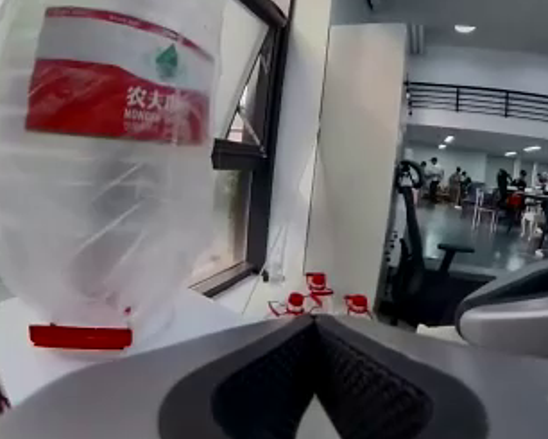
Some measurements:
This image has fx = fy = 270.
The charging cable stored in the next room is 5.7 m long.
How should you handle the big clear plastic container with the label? Grip it gently but securely so the thin plastic doesn't crumple or slip.
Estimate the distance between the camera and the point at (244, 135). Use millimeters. The point at (244, 135) appears at a camera distance of 1486 millimetres.
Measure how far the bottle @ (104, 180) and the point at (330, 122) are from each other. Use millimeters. Straight-line distance, the bottle @ (104, 180) to the point at (330, 122): 1265 millimetres.
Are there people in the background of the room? Yes, there are.
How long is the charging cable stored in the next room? 5.7 m
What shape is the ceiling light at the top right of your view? Round.
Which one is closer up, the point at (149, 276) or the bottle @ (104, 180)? Out of the point at (149, 276) and the bottle @ (104, 180), closest to the camera is the bottle @ (104, 180).
